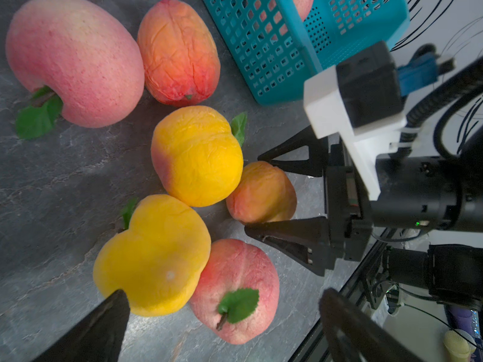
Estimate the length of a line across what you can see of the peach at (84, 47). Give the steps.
Physical span ≈ 5.6 cm
Edge pixels: (52, 89), (110, 15)
Span in pixels = √((110 − 52)² + (89 − 15)²) = 94 px
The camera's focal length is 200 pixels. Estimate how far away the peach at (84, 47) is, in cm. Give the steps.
Depth = focal length × physical span ÷ span in pixels = 200 × 5.6 ÷ 94 = 11.9 cm
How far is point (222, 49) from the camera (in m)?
0.253
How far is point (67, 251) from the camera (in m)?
0.153
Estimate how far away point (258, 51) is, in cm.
21.8
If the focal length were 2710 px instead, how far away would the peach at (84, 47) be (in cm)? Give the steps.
Depth = focal length × physical span ÷ span in pixels = 2710 × 5.6 ÷ 94 = 161.4 cm
